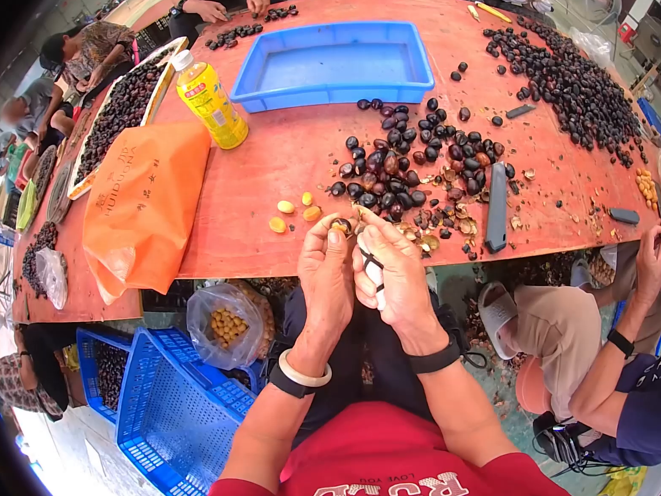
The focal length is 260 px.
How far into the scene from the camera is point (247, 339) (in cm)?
53.1

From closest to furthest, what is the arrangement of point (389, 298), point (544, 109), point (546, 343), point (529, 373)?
point (389, 298)
point (546, 343)
point (544, 109)
point (529, 373)

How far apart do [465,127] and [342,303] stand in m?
0.379

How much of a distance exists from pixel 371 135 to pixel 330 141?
7.0 centimetres

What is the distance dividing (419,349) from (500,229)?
0.721ft

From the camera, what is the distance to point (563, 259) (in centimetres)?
62.3

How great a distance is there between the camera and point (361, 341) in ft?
1.260

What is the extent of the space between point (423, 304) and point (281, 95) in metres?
0.401

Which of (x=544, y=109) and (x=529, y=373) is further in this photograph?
(x=529, y=373)

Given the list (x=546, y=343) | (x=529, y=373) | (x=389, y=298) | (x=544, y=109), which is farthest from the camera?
(x=529, y=373)

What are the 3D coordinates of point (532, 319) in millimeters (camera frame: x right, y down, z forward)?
(361, 135, 356)

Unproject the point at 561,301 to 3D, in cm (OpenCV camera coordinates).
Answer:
(35.2, 8.6, 27.7)

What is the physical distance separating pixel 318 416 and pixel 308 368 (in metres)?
0.121

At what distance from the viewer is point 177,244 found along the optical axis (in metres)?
0.362

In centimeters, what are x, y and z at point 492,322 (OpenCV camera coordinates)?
(46.0, 22.2, 62.7)

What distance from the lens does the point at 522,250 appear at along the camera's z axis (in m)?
0.331

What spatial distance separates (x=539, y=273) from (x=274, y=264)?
0.779 meters

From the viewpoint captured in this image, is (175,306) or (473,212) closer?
(473,212)

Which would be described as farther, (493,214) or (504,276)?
(504,276)

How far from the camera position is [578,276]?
60.8 cm

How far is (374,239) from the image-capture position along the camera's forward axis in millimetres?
272

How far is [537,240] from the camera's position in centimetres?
32.9

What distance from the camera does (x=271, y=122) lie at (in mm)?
439
